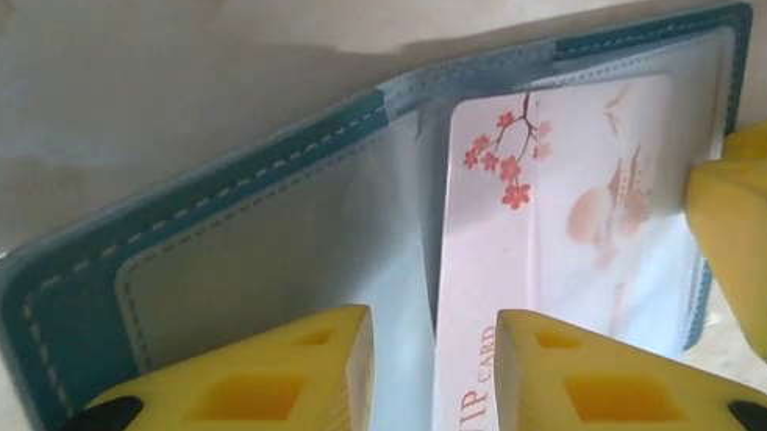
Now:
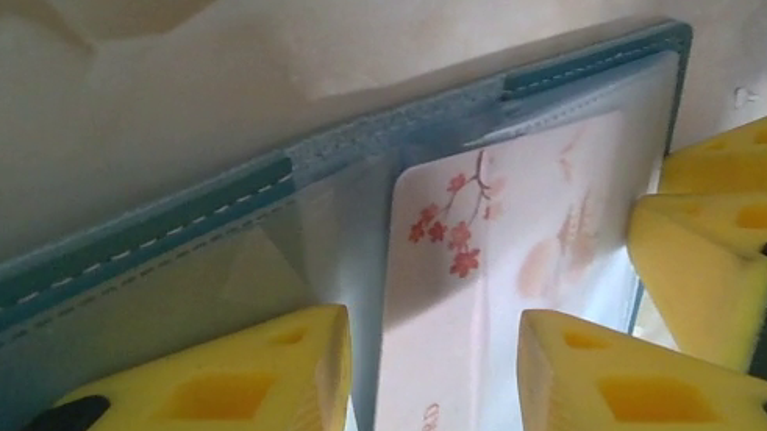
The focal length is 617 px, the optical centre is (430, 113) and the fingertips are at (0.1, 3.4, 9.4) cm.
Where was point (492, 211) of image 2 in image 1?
[540, 151]
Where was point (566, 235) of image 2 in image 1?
[617, 187]
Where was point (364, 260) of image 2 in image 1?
[429, 188]
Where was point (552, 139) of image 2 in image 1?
[597, 92]
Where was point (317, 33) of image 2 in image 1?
out of view
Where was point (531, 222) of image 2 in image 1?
[580, 169]
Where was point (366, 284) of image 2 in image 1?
[429, 209]
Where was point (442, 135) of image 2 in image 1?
[497, 82]
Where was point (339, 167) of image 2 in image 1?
[414, 106]
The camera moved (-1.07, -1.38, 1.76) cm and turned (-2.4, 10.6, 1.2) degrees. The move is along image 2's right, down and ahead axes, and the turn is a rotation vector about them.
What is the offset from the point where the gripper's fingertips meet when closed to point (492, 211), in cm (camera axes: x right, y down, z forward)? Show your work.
Same point in image 1: (540, 151)
Lens distortion: small
Without the rotation = (540, 151) rotated by (2.4, -10.6, -1.2) degrees = (425, 124)
Shift in y = 124 - 211 = -87 px
Pixels from centre = 124 - 113 = 11 px
Depth = (focal length * move down - pixels from centre * move ahead) / shift = (617 * (-1.38) - 11 * 1.76) / (-87) = (-851.46 - 19.36) / (-87) = -870.82 / (-87) = 10.0 cm
Right of the camera = (x - centre x) * depth / focal length = (492 - 430) * 10.0 / 617 = 1.0 cm
Down from the camera = (y - centre y) * depth / focal length = (211 - 113) * 10.0 / 617 = 1.6 cm
Offset = (right, down, depth) - fingertips = (1.0, 1.6, 10.0) - (0.1, 3.4, 9.4) = (0.9, -1.8, 0.6) cm
Between the fingers? maybe
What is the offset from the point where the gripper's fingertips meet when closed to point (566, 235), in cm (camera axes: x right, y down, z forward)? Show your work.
Same point in image 1: (617, 187)
Lens distortion: small
Without the rotation = (617, 187) rotated by (2.4, -10.6, -1.2) degrees = (498, 156)
Shift in y = 156 - 235 = -79 px
Pixels from centre = 156 - 113 = 43 px
Depth = (focal length * move down - pixels from centre * move ahead) / shift = (617 * (-1.38) - 43 * 1.76) / (-79) = (-851.46 - 75.68) / (-79) = -927.14 / (-79) = 11.7 cm
Right of the camera = (x - centre x) * depth / focal length = (566 - 430) * 11.7 / 617 = 2.6 cm
Down from the camera = (y - centre y) * depth / focal length = (235 - 113) * 11.7 / 617 = 2.3 cm
Offset = (right, down, depth) - fingertips = (2.6, 2.3, 11.7) - (0.1, 3.4, 9.4) = (2.5, -1.1, 2.3) cm
Between the fingers? no
